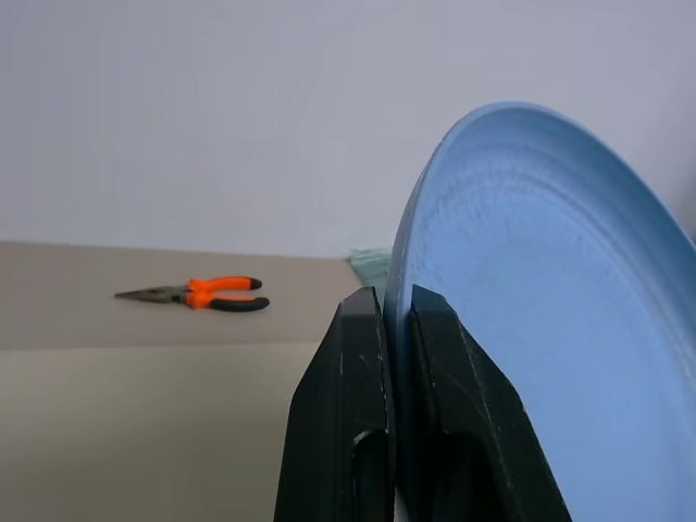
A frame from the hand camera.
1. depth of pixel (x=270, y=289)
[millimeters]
Estimated at 552 millimeters.
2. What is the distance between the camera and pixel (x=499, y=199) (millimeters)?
Around 156 millimeters.
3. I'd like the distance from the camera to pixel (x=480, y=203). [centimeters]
14.7 centimeters, roughly.
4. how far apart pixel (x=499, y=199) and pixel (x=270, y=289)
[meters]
Roughly 0.429 meters.
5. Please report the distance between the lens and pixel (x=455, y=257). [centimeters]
The camera is 13.2 centimeters from pixel (x=455, y=257).
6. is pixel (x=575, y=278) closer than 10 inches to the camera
yes
